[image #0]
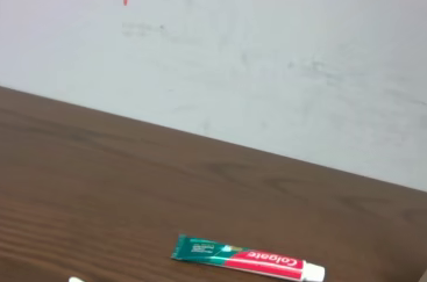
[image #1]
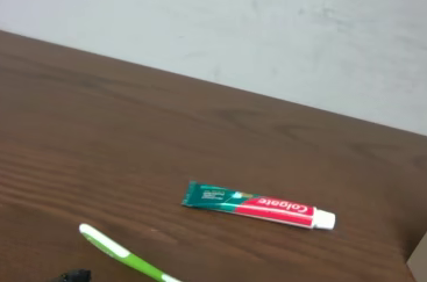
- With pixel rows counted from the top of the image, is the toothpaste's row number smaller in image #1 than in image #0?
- yes
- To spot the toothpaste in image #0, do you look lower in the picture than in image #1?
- yes
